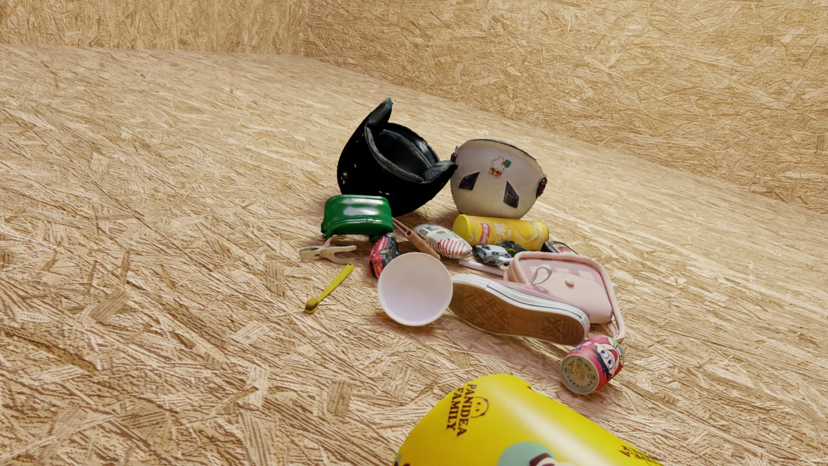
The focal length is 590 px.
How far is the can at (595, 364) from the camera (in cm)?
87.9
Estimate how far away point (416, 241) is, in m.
1.175
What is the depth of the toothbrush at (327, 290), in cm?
98.7
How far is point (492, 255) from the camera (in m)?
1.203
